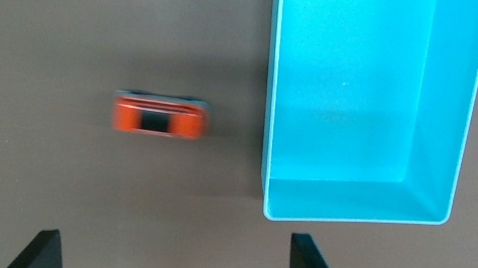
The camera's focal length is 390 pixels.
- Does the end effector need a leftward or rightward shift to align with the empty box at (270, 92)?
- Right.
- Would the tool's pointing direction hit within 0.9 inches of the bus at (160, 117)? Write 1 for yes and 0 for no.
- 0
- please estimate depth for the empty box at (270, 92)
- 19.6 inches.
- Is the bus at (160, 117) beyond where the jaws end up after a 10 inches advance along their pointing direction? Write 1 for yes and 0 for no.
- 1
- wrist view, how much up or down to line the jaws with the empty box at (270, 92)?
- Up 1.3 inches.
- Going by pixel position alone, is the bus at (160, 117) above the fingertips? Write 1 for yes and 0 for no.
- 1.
